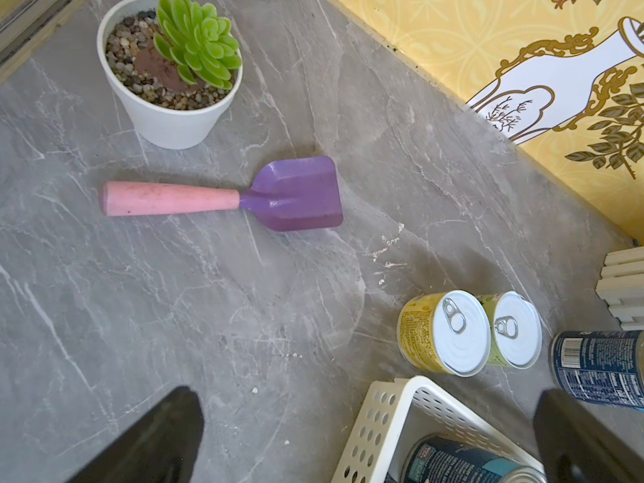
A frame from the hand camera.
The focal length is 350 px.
### Estimate how far from the lens the spot at [642, 133] is.
45 centimeters.

### For the spot at [301, 326] and the spot at [404, 134], whose distance to the camera is larger?
The spot at [404, 134].

### How far away does the spot at [404, 313] sit from the point where this was shot?
39 centimeters.

### Could you estimate how far the spot at [329, 436] is from the camera?
34 centimeters.

### The spot at [118, 389] vs the spot at [333, 393], which is nearer the lens?
The spot at [118, 389].

### Distance of the spot at [642, 133] relative to the spot at [333, 393]?
55 centimeters.

